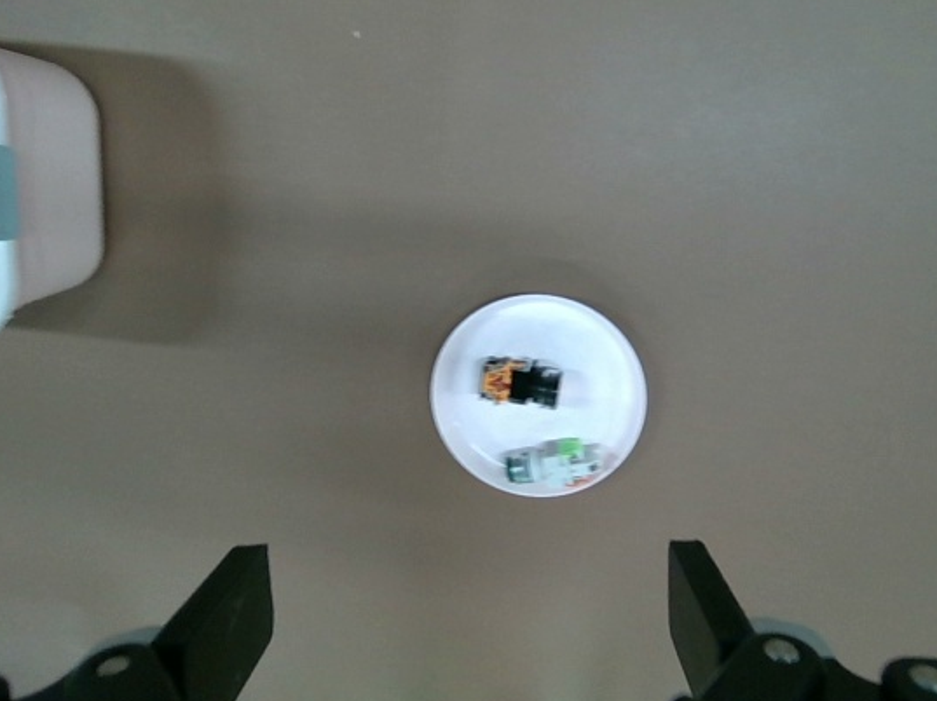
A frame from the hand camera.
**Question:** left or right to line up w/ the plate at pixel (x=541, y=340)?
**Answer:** Right

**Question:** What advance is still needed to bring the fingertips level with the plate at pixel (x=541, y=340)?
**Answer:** 421 mm

